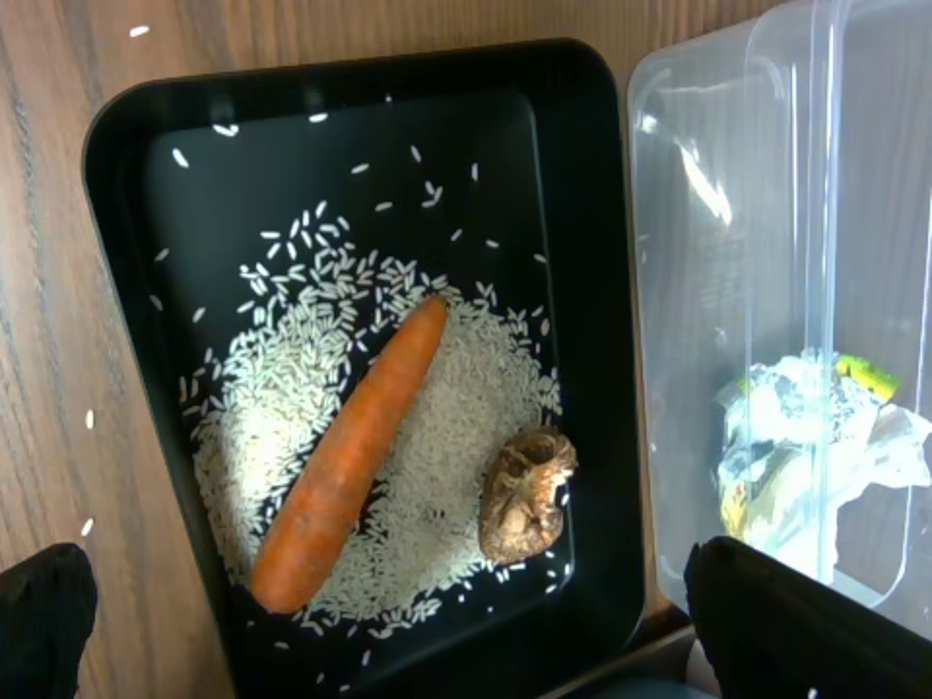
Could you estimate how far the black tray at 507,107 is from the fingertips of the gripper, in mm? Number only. 215
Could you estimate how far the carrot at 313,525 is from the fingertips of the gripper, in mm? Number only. 145
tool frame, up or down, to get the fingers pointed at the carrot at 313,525 down
